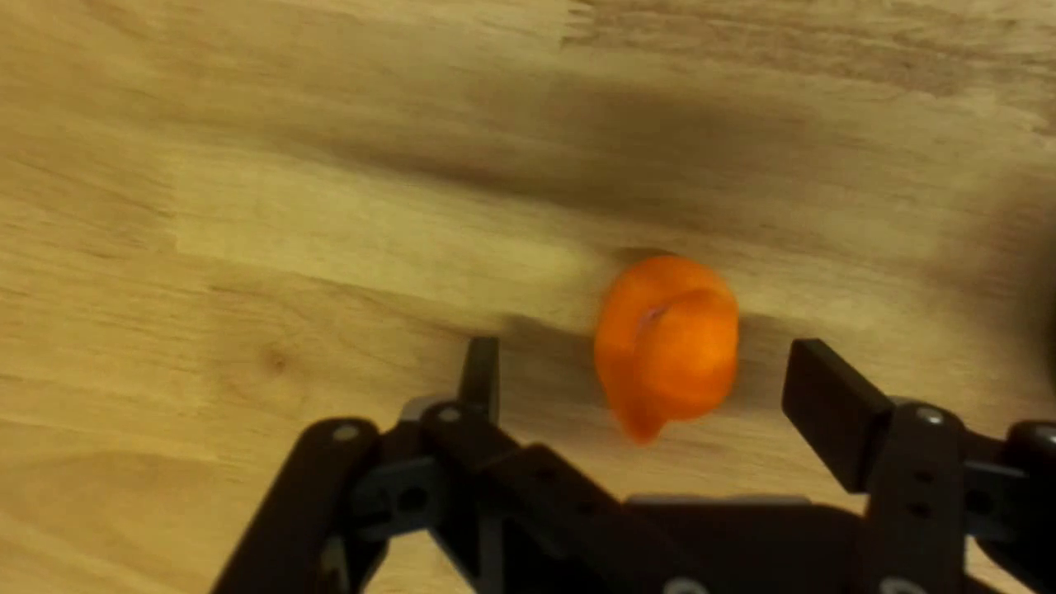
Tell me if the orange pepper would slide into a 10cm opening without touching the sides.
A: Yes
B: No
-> A
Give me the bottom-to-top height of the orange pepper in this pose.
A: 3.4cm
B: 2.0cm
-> A
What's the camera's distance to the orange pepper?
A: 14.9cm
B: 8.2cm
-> A
